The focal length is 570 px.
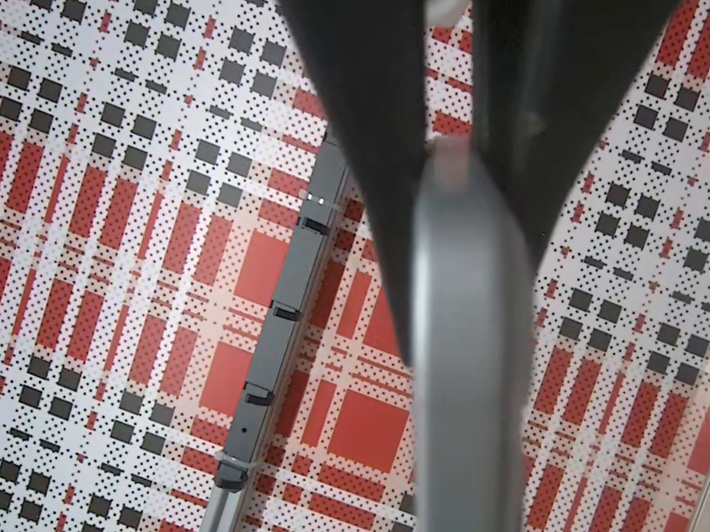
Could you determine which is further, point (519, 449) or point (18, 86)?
point (18, 86)

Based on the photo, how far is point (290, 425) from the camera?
0.62 m

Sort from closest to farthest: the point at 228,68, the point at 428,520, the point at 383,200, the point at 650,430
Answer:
1. the point at 428,520
2. the point at 383,200
3. the point at 650,430
4. the point at 228,68

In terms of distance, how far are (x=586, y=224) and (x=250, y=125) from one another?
1.178 feet

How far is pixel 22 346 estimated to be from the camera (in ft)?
2.21

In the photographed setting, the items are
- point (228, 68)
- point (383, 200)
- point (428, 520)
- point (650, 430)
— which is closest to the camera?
point (428, 520)

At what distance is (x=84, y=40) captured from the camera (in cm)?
67.2

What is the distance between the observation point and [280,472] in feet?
2.03

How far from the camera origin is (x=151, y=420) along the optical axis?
2.108ft

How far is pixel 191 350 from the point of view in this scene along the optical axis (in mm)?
636

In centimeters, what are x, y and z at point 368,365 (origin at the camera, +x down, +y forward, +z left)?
(10.1, 60.8, -1.8)

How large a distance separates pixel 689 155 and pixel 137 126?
22.44 inches

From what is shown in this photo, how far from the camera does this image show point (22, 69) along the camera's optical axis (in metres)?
0.68

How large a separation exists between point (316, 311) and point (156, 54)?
0.29 meters

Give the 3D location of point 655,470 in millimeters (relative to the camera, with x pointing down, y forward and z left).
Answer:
(206, 553, -324)

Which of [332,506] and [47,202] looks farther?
[47,202]

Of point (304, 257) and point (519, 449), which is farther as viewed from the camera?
point (304, 257)

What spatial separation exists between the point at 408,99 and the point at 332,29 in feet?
0.04

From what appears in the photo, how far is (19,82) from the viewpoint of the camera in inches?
26.87

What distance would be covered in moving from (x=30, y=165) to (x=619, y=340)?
2.093 feet

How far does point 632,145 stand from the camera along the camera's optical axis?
57.4cm

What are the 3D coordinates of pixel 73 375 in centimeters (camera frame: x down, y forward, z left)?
(11.4, 66.1, 29.0)

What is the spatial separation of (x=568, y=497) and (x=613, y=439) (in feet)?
0.25
